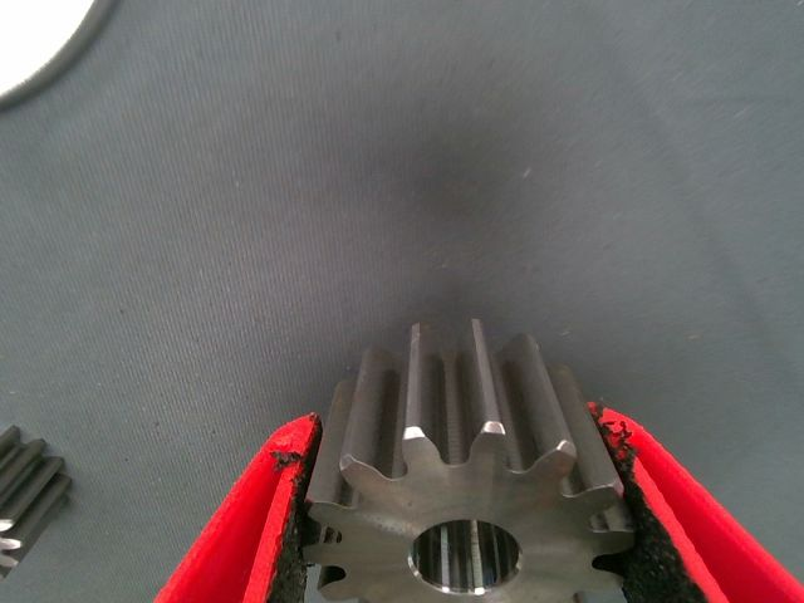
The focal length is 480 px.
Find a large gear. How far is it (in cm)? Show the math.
Pixel: (467, 484)
Edge pixels: (317, 461), (611, 461)
Size in the image = 611 - 317 = 294 px
Physical size ≈ 4.4 cm
Distance from the camera = focal length * physical size / size in the image = 480 * 4.4 / 294 = 7.2 cm
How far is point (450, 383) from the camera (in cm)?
8.0
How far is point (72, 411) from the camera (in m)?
0.146
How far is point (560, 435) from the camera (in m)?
0.066
